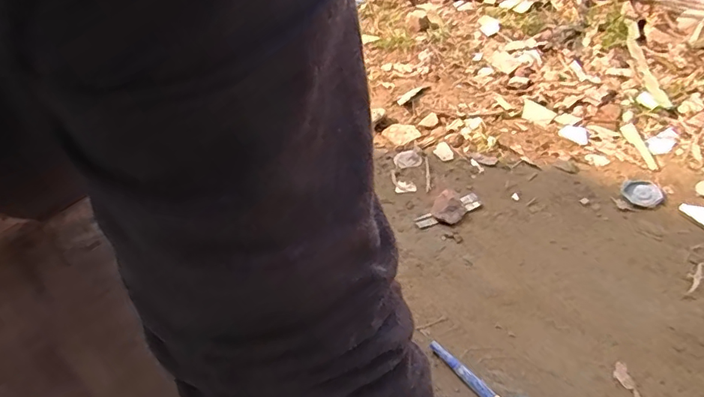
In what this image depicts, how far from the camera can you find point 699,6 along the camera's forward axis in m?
1.052

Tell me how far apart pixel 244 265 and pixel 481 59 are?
3.449ft

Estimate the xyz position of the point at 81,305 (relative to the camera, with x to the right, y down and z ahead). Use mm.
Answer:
(-191, 76, 350)

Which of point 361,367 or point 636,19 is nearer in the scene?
point 361,367

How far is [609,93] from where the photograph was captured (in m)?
0.973

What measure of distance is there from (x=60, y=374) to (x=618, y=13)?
4.045ft

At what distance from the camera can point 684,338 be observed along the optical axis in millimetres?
618

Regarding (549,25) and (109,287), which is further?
(549,25)

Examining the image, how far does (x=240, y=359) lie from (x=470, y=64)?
1.036m

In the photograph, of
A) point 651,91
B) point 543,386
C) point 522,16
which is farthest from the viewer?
point 522,16

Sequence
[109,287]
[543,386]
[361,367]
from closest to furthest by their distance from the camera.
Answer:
[361,367]
[109,287]
[543,386]

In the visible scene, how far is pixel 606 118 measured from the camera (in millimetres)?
923

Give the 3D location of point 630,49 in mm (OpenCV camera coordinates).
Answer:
(581, -311, 1048)

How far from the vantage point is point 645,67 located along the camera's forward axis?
1.006 m

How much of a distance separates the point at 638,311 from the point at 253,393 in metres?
0.633

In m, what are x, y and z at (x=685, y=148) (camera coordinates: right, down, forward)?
(0.566, -0.085, 0.851)

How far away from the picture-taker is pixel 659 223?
748 millimetres

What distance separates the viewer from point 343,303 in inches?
6.95

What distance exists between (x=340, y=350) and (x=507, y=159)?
767 millimetres

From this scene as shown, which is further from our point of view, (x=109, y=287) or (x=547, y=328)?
(x=547, y=328)

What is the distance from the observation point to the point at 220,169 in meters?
0.146

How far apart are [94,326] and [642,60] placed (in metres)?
1.086

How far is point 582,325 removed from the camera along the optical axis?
636mm
